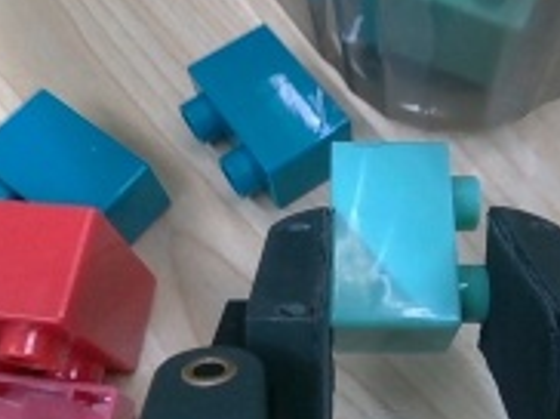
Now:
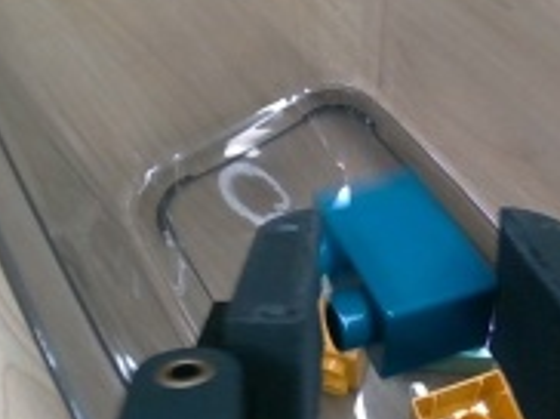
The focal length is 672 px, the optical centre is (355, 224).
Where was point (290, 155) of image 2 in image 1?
out of view
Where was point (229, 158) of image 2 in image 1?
out of view
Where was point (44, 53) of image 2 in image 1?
out of view
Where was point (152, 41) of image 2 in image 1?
out of view
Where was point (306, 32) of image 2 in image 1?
out of view
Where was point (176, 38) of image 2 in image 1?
out of view
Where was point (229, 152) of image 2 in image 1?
out of view
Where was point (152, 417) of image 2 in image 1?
on the gripper
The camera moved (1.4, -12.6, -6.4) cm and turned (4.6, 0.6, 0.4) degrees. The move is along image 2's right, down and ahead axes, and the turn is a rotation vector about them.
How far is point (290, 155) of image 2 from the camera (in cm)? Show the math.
Same point in image 1: out of view, so can't triangulate
Depth ≈ 29.7 cm
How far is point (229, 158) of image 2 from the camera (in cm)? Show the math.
Same point in image 1: out of view, so can't triangulate
Depth ≈ 29.6 cm
